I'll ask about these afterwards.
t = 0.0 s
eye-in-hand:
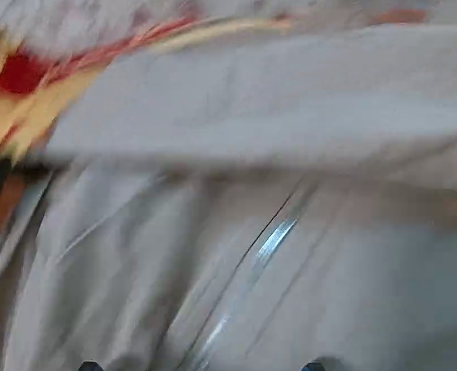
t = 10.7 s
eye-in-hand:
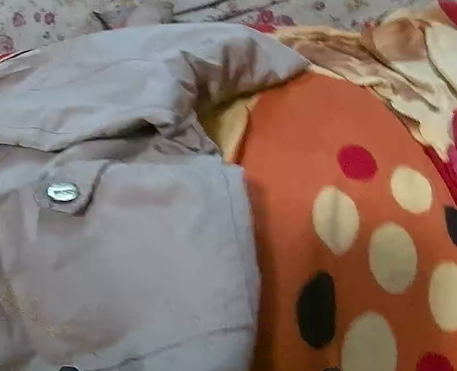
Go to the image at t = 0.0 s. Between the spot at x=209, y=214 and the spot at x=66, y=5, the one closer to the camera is the spot at x=209, y=214.
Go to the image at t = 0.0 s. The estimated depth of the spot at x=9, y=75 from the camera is 50.7 centimetres.
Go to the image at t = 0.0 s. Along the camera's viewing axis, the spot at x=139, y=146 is 19.5 centimetres out.
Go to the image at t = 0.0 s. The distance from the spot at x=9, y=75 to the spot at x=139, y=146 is 48.8 centimetres.
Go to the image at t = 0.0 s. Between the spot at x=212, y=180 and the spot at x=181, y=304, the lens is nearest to the spot at x=181, y=304.
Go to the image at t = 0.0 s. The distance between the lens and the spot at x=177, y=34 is 40.1 centimetres.
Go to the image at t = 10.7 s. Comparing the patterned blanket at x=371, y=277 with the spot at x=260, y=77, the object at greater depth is the spot at x=260, y=77.
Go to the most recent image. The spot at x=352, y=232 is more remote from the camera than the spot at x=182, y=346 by 6.1 centimetres.
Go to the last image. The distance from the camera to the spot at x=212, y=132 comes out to 22.9 centimetres.
